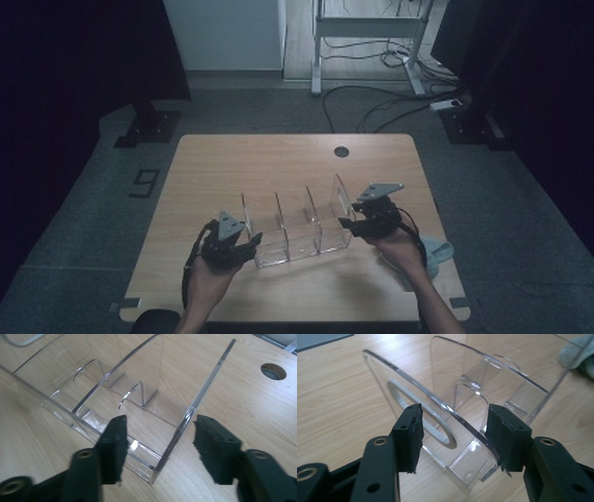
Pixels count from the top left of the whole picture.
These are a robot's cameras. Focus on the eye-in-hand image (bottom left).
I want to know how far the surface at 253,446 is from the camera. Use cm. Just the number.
23.8
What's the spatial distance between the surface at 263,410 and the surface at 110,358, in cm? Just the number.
31.5
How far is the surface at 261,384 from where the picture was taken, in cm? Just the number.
30.0
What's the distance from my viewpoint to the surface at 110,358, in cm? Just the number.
33.1
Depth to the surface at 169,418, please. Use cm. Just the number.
26.1
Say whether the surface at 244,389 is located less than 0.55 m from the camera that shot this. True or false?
true
